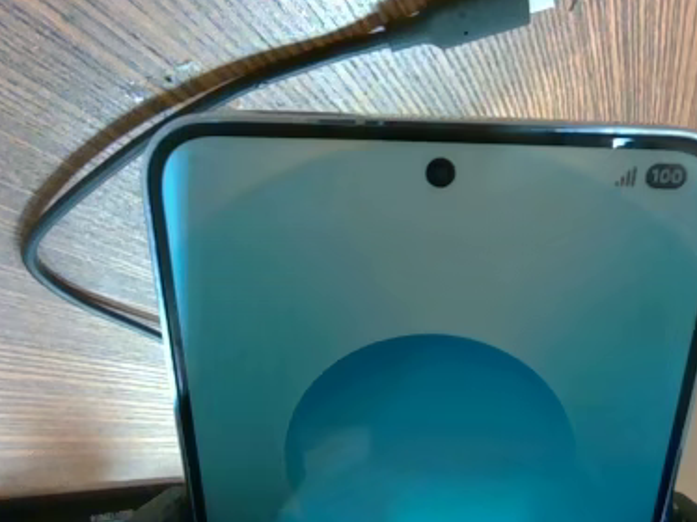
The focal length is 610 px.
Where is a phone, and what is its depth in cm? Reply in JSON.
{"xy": [437, 278], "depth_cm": 7.4}
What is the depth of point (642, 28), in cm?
18.1
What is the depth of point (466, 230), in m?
0.071
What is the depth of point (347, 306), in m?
0.075
